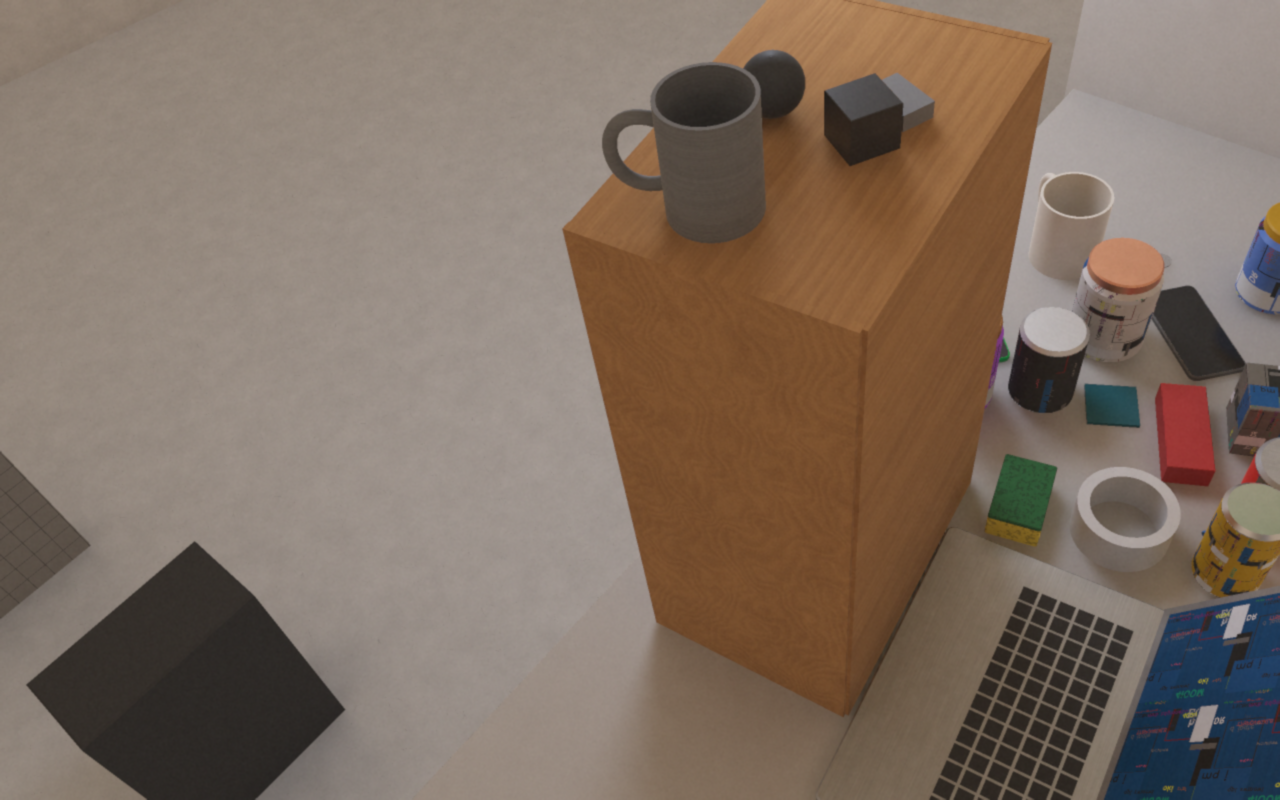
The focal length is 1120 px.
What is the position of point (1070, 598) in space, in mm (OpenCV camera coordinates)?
(441, 203, 1150)

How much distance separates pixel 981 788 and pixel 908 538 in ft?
0.791

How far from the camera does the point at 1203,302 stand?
1.374m

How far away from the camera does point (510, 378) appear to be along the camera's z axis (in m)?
2.627

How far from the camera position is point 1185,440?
122.9 centimetres

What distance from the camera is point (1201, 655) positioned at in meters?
1.038

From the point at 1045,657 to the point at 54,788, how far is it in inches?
73.98

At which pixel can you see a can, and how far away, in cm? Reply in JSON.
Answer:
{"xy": [1239, 541], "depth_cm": 106.4}

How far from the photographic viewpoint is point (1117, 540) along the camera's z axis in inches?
45.05

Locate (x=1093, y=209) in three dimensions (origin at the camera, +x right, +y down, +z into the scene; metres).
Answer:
(0.576, -0.242, 1.427)

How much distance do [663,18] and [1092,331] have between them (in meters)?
2.469

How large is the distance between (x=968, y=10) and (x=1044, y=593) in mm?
2595

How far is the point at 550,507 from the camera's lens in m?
2.385

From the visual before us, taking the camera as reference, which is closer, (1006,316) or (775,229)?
(775,229)

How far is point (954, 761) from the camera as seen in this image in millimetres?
1061

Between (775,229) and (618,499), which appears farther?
(618,499)

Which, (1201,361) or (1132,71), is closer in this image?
(1201,361)

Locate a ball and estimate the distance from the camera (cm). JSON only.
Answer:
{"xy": [777, 82], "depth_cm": 77.3}

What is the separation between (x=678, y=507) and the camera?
0.975m
